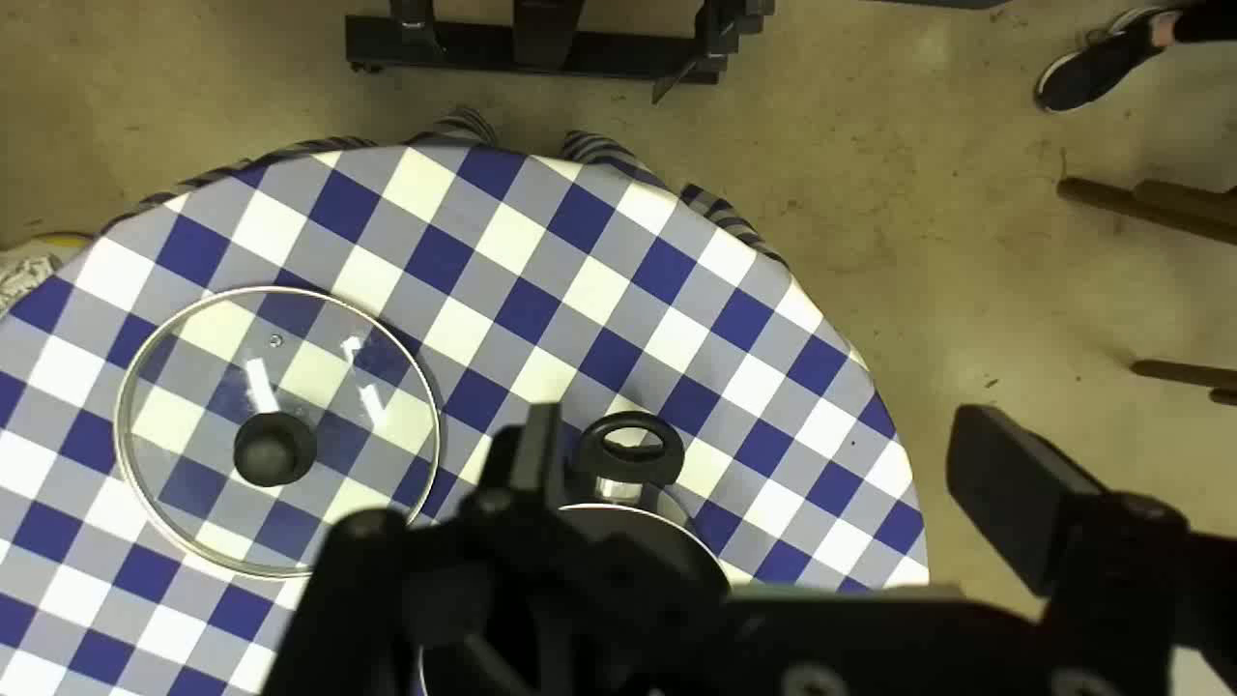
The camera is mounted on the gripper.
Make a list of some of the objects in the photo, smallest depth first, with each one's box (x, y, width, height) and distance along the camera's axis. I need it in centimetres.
- black cooking pot: [420, 412, 310, 282], 52.0 cm
- glass pot lid: [113, 286, 327, 292], 53.1 cm
- blue checkered tablecloth: [0, 143, 928, 553], 57.0 cm
- black shoe: [1035, 9, 129, 104], 131.7 cm

